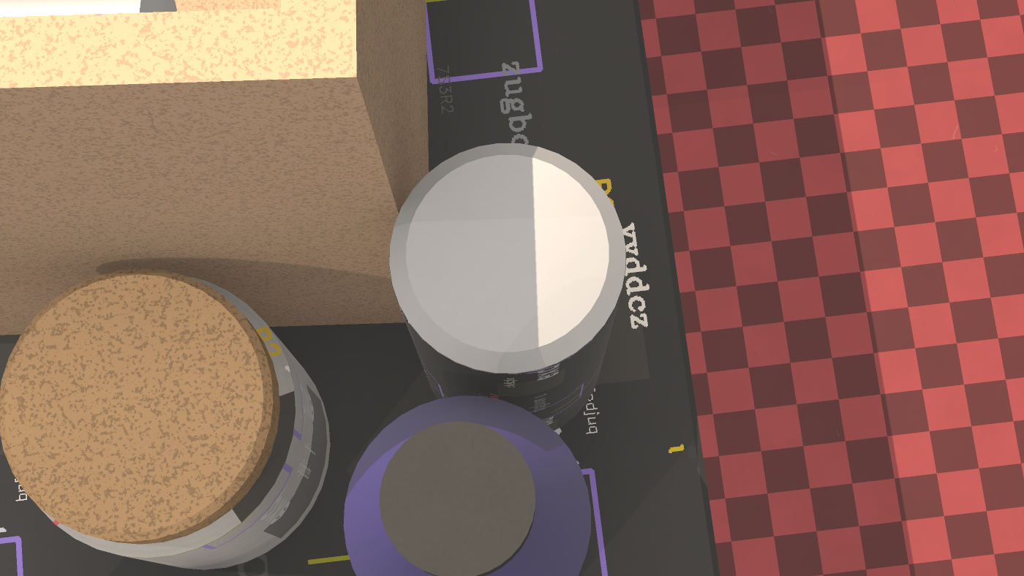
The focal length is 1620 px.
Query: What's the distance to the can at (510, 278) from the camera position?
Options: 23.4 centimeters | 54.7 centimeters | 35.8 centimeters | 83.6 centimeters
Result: 35.8 centimeters
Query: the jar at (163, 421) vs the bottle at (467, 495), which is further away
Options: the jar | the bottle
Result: the jar
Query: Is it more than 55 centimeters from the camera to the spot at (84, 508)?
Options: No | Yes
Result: No
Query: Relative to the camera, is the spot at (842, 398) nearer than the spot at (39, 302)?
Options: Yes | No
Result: No
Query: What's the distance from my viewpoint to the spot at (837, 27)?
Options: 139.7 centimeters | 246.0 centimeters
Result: 139.7 centimeters
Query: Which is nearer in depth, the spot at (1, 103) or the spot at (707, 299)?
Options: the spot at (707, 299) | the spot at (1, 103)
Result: the spot at (1, 103)
